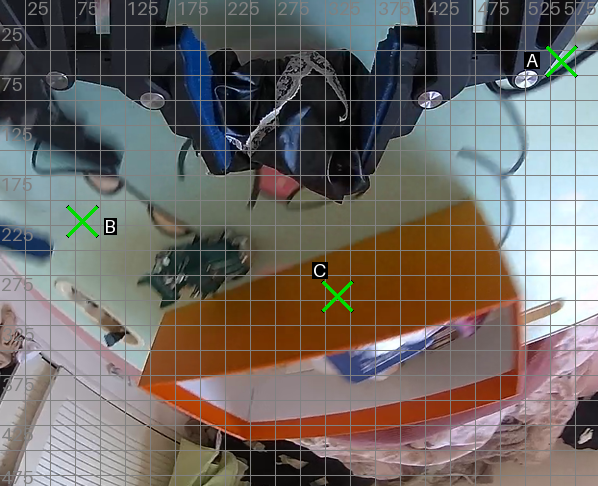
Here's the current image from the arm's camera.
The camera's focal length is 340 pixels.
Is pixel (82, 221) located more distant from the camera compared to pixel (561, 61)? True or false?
True
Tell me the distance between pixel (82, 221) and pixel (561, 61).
30.8cm
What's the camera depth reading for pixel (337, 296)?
17.0cm
